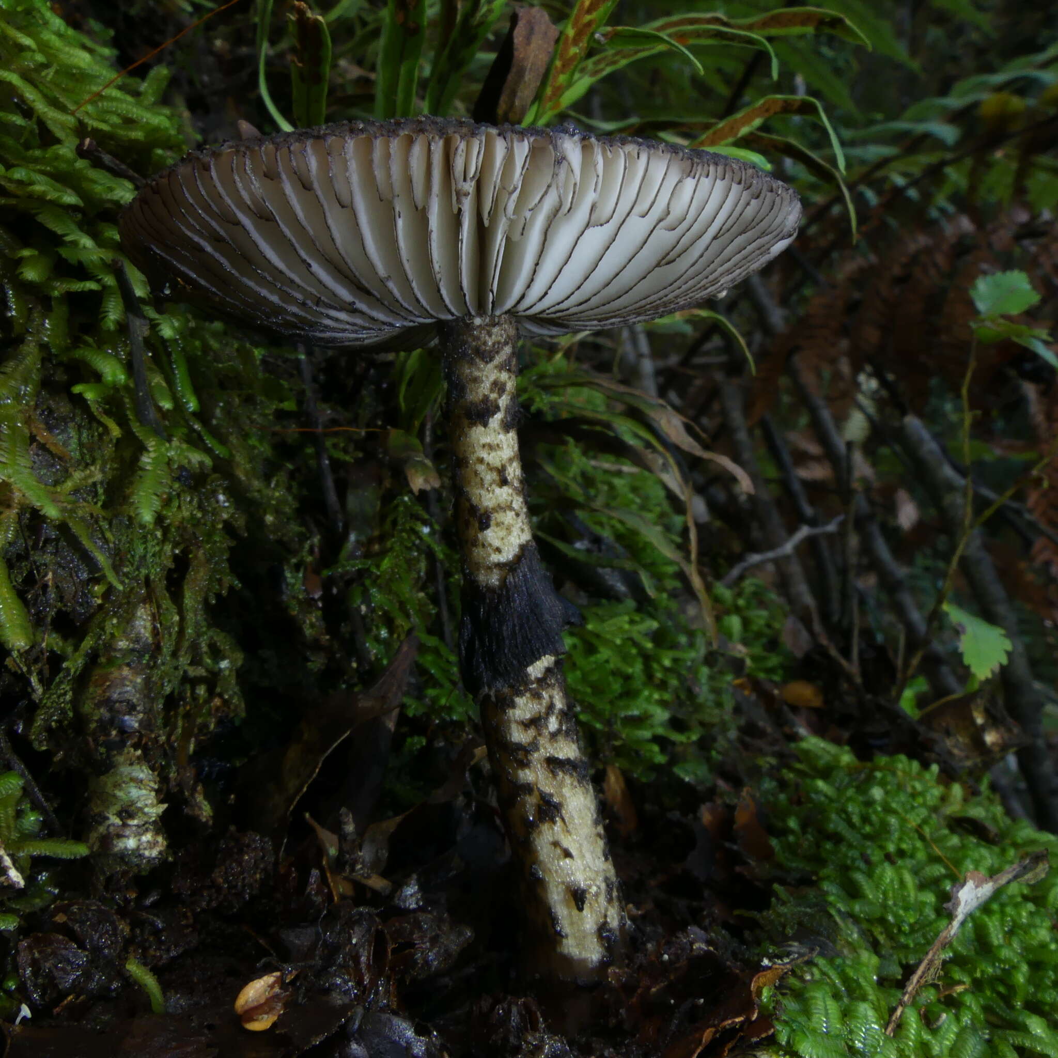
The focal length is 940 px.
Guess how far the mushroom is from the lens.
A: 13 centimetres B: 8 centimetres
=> A
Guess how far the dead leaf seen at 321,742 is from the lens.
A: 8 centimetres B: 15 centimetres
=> B
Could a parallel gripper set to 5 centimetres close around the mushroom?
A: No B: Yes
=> A
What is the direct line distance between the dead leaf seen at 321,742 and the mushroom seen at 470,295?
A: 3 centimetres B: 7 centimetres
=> B
